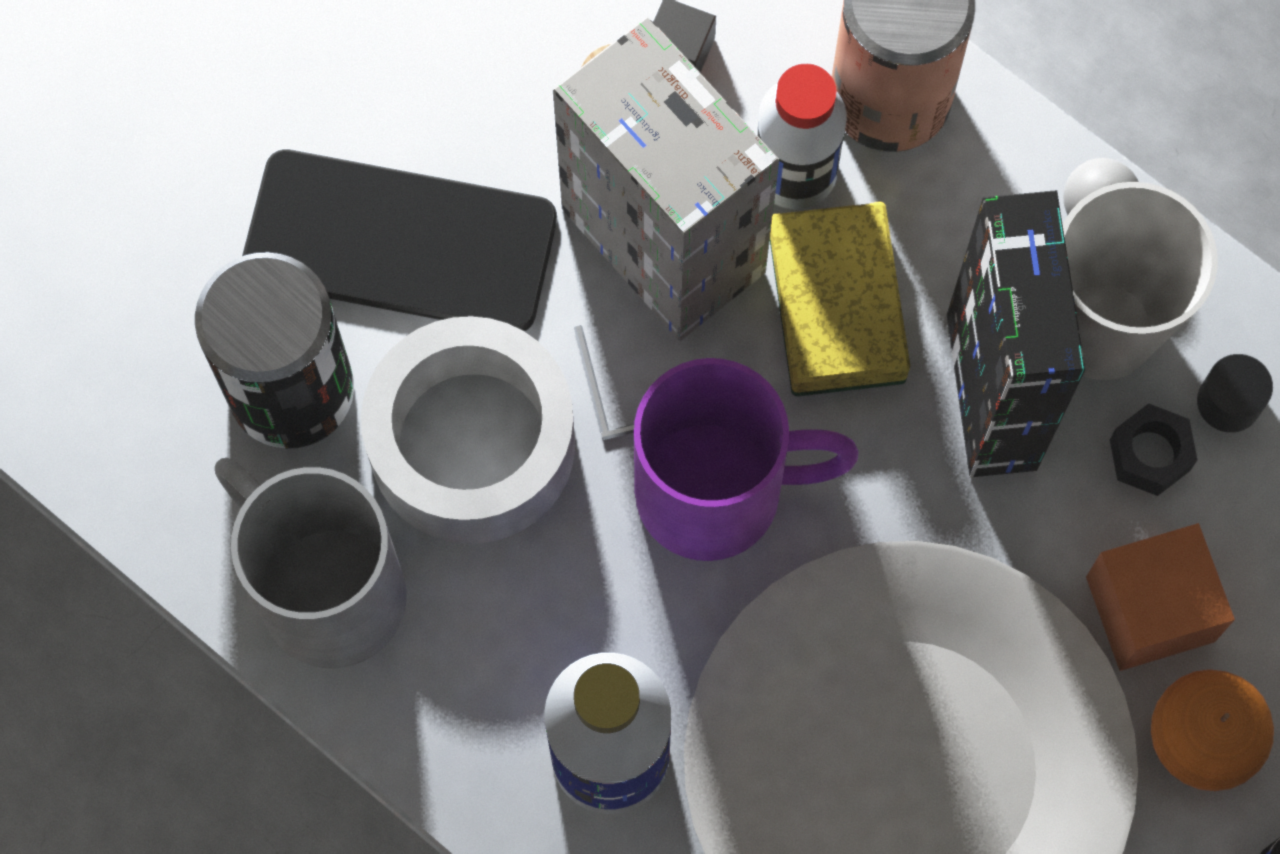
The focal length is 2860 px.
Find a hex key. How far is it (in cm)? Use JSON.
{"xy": [595, 390], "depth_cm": 148.9}
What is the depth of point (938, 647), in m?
1.450
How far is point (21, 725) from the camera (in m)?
2.154
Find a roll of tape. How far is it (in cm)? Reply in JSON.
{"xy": [447, 360], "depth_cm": 146.8}
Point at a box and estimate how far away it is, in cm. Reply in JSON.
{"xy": [664, 177], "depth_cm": 135.6}
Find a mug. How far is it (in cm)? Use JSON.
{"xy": [316, 562], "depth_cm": 146.3}
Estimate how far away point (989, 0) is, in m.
2.324
